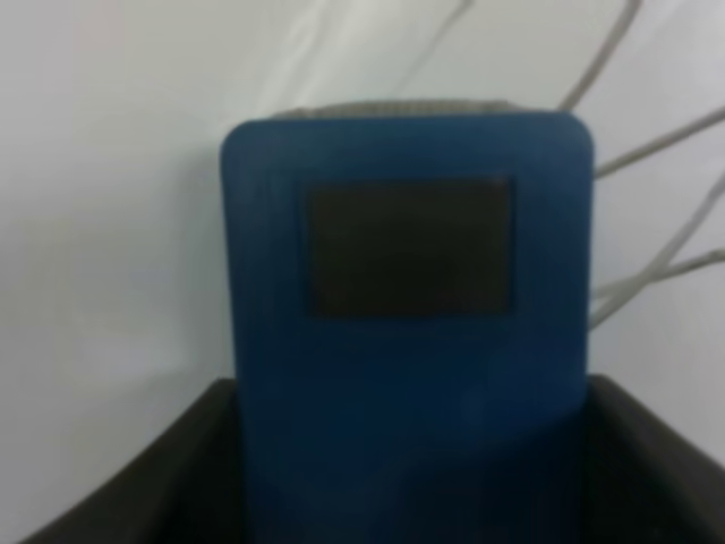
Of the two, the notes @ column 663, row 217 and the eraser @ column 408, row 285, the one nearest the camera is the eraser.
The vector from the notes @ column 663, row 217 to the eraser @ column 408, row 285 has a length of 51 mm.
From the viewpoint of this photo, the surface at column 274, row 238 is 92 mm away.
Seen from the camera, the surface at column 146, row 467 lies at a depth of 85 mm.
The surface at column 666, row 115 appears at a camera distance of 114 mm.
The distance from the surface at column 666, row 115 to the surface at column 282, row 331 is 72 mm.
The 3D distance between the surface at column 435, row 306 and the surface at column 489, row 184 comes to 18 mm.
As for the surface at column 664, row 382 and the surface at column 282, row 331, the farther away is the surface at column 664, row 382.
